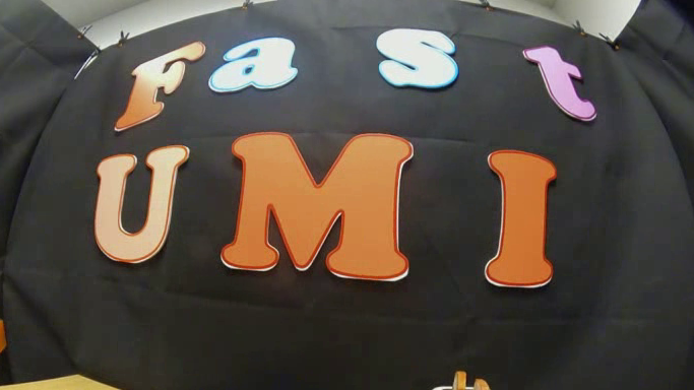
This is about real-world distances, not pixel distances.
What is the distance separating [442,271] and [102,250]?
27.44 inches

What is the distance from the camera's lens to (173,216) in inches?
22.25

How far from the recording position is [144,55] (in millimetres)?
801

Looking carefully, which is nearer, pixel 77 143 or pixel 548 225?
pixel 548 225

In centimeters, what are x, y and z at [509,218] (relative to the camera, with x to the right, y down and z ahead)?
(28.9, 3.3, 52.7)

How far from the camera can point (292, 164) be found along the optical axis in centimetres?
58.2

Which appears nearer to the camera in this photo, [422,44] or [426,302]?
[426,302]

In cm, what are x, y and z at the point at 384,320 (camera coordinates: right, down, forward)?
(6.6, 22.7, 48.9)

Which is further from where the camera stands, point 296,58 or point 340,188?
point 296,58

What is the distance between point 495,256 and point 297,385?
431mm

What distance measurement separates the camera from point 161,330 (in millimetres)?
502

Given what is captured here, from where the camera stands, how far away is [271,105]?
2.187 ft

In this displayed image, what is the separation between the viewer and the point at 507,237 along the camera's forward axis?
0.516 m

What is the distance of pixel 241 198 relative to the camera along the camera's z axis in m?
0.565

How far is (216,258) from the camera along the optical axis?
0.533m

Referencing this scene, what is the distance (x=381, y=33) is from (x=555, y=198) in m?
0.613

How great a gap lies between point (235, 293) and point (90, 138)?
0.646 metres

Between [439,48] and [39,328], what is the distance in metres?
1.293

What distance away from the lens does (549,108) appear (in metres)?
0.621

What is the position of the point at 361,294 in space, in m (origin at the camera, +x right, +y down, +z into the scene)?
(0.026, 0.180, 0.502)

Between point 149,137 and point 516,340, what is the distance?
90.3cm
